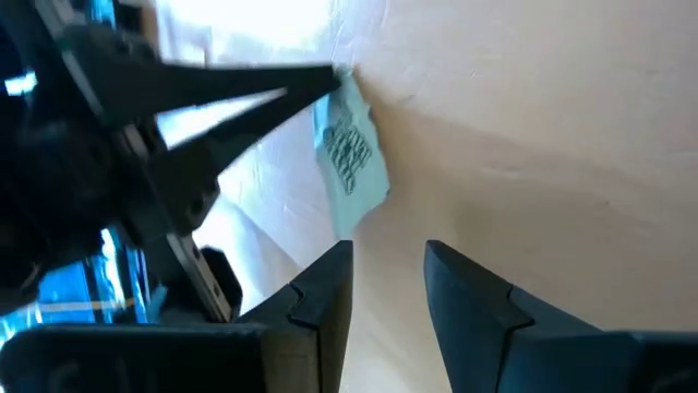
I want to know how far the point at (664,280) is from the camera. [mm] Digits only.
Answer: 72
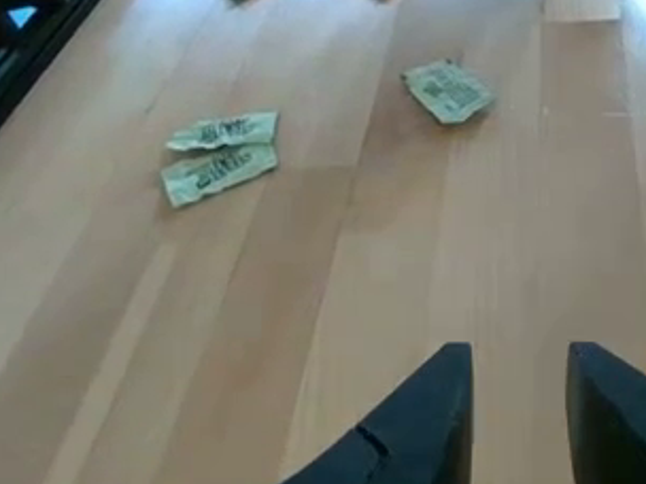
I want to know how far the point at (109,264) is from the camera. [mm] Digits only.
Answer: 359
